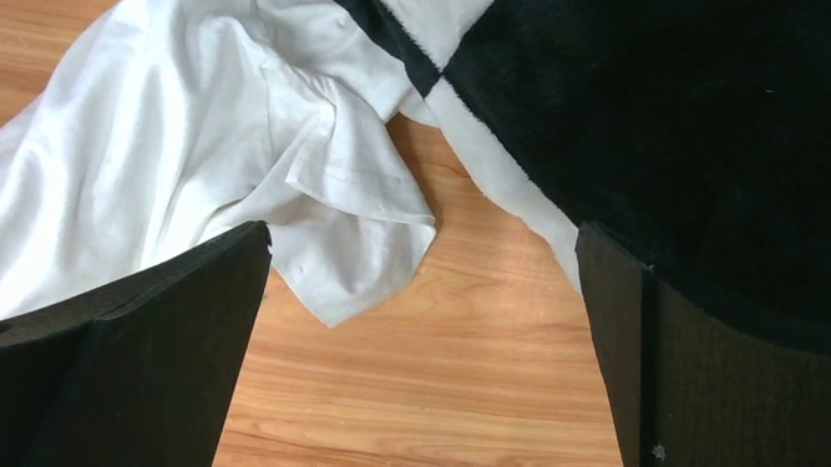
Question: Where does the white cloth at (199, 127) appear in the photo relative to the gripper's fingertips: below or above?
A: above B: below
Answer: A

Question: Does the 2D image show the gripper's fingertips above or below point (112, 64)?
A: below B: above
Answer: A

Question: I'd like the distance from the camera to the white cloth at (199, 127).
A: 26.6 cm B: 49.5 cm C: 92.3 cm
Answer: A

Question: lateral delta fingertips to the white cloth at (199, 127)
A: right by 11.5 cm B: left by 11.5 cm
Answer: B

